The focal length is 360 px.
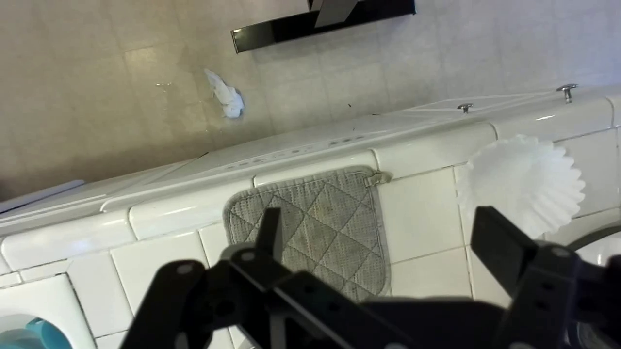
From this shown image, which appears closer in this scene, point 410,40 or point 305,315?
point 305,315

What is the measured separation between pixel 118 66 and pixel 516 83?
146.4 centimetres

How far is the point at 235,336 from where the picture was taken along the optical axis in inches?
18.77

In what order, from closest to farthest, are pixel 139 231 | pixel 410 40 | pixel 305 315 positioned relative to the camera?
1. pixel 305 315
2. pixel 139 231
3. pixel 410 40

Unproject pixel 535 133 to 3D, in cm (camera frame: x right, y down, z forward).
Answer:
(27.8, -5.5, 44.6)

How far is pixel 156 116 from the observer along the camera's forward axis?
1315 millimetres

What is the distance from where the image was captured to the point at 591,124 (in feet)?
1.472

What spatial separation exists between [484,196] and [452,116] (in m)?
0.157

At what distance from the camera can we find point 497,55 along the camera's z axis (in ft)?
4.311

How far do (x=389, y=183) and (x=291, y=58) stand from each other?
95.2cm

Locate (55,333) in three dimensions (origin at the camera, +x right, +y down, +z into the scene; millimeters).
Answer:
(-385, 233, 532)

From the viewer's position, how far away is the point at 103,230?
446mm

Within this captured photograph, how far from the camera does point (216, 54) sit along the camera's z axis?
127.6cm

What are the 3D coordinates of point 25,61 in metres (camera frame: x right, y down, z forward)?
(-1.026, -0.413, 1.275)

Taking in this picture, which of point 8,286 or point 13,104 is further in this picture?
point 13,104

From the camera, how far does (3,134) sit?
1.320 metres

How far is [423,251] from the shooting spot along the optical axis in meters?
0.474

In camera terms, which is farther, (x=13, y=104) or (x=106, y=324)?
(x=13, y=104)

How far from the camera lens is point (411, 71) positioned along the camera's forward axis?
1307 millimetres

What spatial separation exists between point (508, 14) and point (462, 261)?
1.185 meters

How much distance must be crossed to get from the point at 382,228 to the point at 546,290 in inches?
14.80

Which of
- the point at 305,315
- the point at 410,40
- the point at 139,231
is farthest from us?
the point at 410,40

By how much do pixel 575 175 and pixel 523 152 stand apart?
0.059 m
